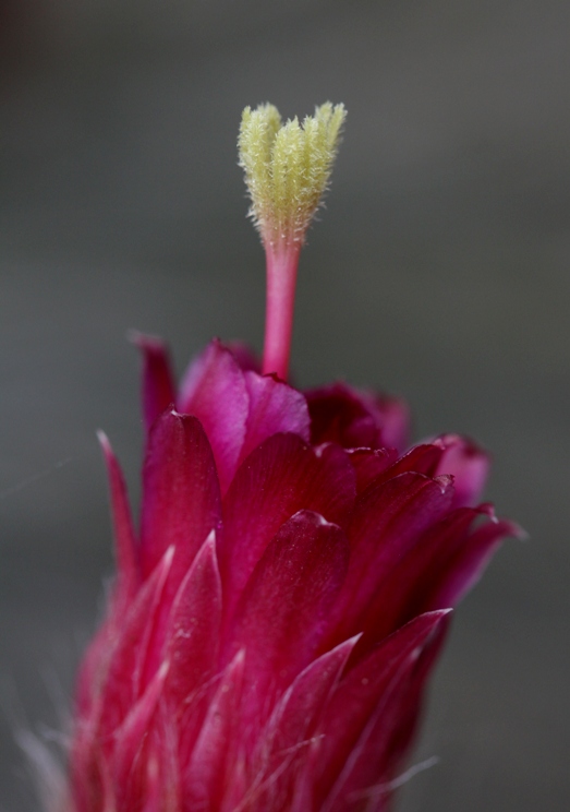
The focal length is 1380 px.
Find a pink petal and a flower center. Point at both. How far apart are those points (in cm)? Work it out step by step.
Pink petal: pixel (287, 605), depth ≈ 7.0 cm
Flower center: pixel (286, 204), depth ≈ 6.9 cm
Gap in the image plane ≈ 2.0 cm
Depth gap = 7.0 - 6.9 = 0.1 cm
Distance = √(gap in the image plane² + depth gap²) = √(2.0² + 0.1²) = 2.0 cm
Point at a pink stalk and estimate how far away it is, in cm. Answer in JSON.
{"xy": [279, 307], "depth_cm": 7.2}
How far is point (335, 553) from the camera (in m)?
0.068
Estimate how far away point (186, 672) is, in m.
0.072
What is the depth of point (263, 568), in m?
0.069
